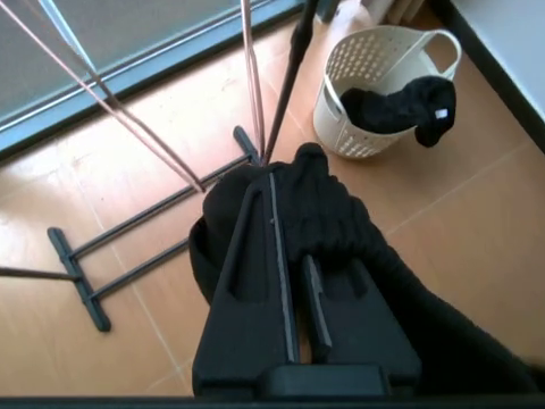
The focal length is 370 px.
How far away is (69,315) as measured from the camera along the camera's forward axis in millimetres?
1187

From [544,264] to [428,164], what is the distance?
0.569 meters

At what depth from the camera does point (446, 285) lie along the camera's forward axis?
4.490 feet

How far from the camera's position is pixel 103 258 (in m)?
1.240

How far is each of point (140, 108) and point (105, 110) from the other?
0.128m

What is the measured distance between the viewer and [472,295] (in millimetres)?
1371

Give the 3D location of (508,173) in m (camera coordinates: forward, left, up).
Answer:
(1.500, -0.932, 0.124)

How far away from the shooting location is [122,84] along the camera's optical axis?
4.289 ft

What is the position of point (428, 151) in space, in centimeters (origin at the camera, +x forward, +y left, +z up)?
(148.1, -61.2, 20.9)

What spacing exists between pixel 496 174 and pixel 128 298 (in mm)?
1463

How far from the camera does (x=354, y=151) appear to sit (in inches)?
52.15

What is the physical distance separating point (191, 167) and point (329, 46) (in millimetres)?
760

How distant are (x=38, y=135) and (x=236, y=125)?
2.307 ft

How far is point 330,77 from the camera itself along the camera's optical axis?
1.371m

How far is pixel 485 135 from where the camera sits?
1.527 meters

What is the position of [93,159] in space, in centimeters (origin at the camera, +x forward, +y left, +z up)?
(129.8, 64.6, 16.2)

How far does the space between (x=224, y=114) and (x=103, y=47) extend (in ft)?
1.525

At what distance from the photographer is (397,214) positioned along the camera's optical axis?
1.409 meters
